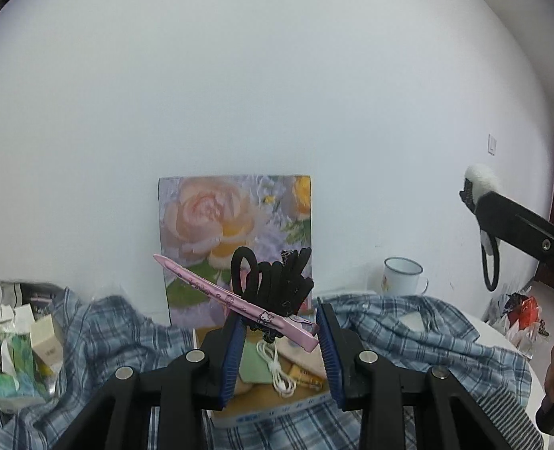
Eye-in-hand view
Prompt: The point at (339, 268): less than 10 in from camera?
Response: no

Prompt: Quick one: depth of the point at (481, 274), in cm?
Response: That's 97.1 cm.

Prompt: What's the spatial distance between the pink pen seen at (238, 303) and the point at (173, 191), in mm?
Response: I'd say 366 mm.

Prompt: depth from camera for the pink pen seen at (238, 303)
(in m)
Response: 0.112 m or so.

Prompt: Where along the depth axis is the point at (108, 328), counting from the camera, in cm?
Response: The point at (108, 328) sits about 32.4 cm away.

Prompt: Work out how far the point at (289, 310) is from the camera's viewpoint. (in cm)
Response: 11.6 cm or so.

